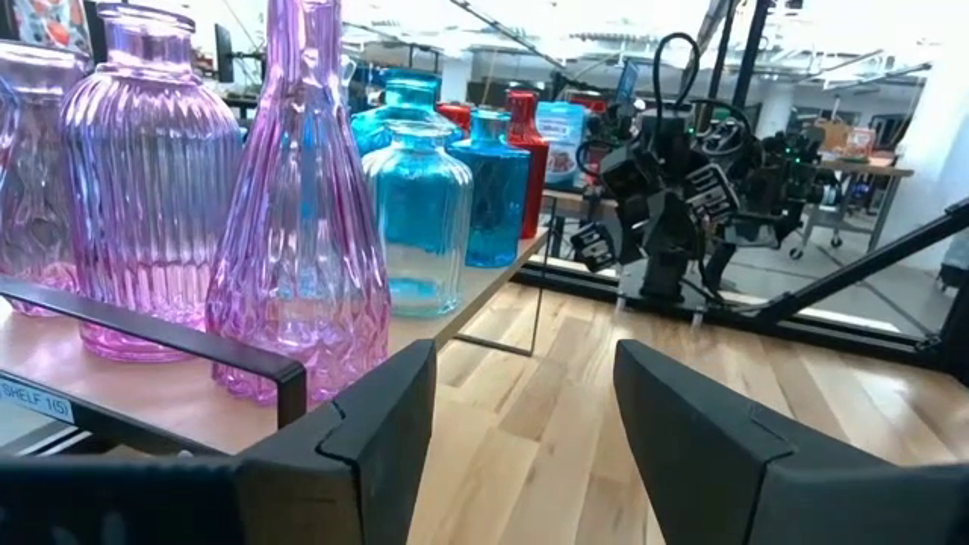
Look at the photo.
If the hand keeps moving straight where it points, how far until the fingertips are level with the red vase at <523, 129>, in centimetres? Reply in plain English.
Projected onto the approach axis, the distance from the fingertips to the red vase at <523, 129> comes to 34.8 cm.
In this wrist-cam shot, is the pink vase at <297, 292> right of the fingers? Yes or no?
No
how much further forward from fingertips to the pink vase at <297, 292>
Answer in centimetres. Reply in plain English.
Measured along the approach axis, the fingertips are short of the pink vase at <297, 292> by 6.0 cm.
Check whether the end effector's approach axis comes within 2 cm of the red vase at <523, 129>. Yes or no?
No
